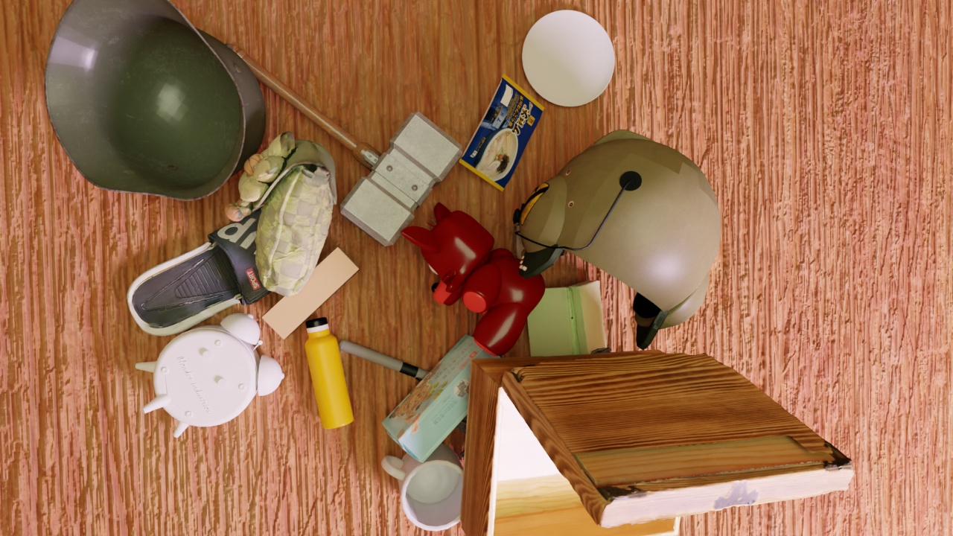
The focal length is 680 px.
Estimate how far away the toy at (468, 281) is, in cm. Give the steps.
Edge pixels: (405, 227), (517, 341)
Real span across the line of sight ≈ 20.7 cm
Span in the image = √((517 − 405)² + (341 − 227)²) = 160 px
Distance from the camera = focal length × real span / span in the image = 680 × 20.7 / 160 = 88.0 cm
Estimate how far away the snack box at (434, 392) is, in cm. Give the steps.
Edge pixels: (487, 352), (400, 447)
Real span across the line of sight ≈ 17.1 cm
Span in the image = √((487 − 400)² + (447 − 352)²) = 129 px
Distance from the camera = focal length × real span / span in the image = 680 × 17.1 / 129 = 90.1 cm
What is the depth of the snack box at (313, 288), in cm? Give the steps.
Edge pixels: (272, 328), (348, 257)
Real span across the line of sight ≈ 13.5 cm
Span in the image = √((348 − 272)² + (328 − 257)²) = 104 px
Distance from the camera = focal length × real span / span in the image = 680 × 13.5 / 104 = 88.3 cm
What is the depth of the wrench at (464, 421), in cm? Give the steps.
Edge pixels: (459, 455), (609, 348)
Real span across the line of sight ≈ 25.2 cm
Span in the image = √((609 − 459)² + (455 − 348)²) = 184 px
Distance from the camera = focal length × real span / span in the image = 680 × 25.2 / 184 = 93.1 cm
